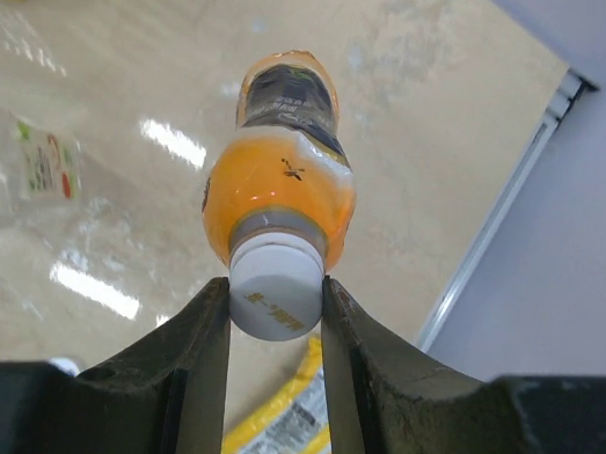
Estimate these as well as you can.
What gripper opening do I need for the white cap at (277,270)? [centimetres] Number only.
2.7
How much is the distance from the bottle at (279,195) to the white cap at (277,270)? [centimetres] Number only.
2.7
